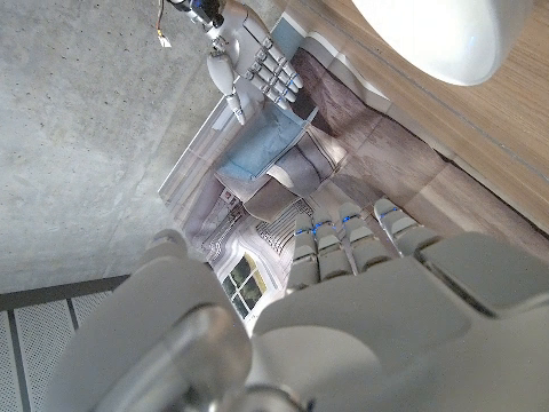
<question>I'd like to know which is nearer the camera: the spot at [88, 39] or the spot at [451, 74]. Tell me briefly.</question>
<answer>The nearer one is the spot at [451, 74].</answer>
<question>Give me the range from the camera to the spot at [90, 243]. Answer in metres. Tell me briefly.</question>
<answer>Maybe 1.290 m.</answer>
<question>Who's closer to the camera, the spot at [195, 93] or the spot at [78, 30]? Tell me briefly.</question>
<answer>The spot at [78, 30] sits closer.</answer>
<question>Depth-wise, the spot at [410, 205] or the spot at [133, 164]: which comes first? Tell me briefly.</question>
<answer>The nearer one is the spot at [410, 205].</answer>
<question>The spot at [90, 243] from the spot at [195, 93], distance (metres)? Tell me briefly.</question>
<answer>Around 0.844 m, point to point.</answer>
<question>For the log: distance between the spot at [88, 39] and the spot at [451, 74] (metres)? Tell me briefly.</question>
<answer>Looks like 0.968 m.</answer>
